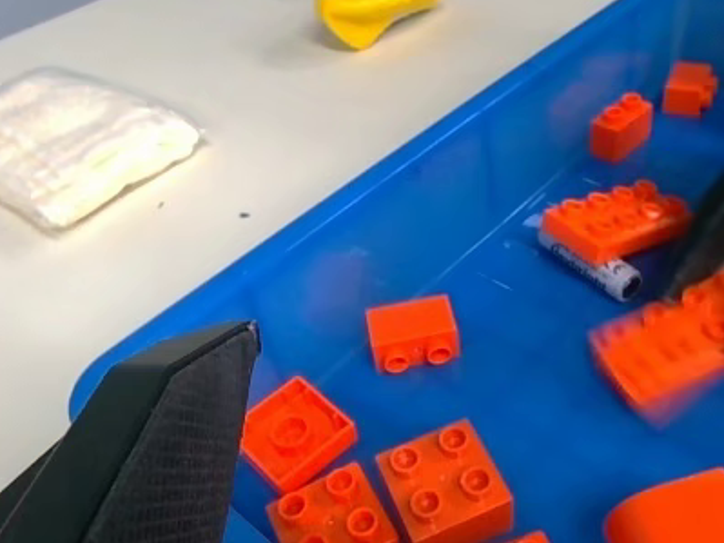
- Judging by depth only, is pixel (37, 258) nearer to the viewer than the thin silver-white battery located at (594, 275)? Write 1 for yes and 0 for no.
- 0
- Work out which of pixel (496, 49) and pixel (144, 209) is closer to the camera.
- pixel (144, 209)
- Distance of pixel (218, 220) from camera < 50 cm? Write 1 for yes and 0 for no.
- 1
